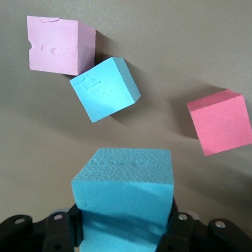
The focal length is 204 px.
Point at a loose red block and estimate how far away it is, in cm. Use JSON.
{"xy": [221, 122], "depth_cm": 23.2}
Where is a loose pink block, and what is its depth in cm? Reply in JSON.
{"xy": [58, 45], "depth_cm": 23.3}
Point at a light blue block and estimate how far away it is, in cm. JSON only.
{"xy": [121, 184], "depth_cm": 11.3}
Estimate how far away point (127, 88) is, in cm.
23.7
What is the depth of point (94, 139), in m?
0.329
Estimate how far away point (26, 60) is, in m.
0.306
